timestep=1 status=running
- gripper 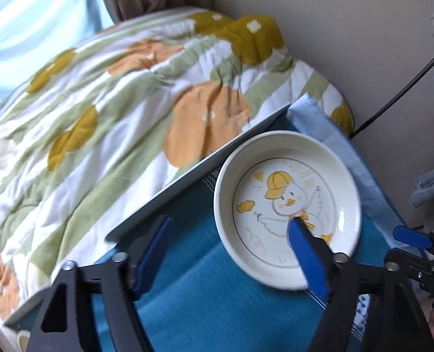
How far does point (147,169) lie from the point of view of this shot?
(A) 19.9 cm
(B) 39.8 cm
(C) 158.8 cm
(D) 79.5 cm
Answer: B
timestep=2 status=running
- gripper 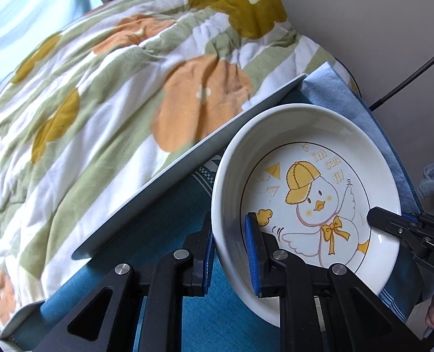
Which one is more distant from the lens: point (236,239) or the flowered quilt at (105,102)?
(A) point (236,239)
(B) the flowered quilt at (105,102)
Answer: B
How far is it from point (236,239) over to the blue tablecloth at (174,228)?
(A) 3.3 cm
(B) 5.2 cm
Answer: B
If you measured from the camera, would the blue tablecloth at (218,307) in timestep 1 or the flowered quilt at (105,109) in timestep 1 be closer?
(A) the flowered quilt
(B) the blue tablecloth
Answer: B
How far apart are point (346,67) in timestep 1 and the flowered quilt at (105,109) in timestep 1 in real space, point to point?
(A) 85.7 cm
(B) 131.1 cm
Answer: A
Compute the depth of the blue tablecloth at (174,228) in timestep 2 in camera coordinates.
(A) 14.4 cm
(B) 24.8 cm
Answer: A
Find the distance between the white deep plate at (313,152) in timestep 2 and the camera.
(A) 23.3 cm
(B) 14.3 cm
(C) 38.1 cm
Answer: B
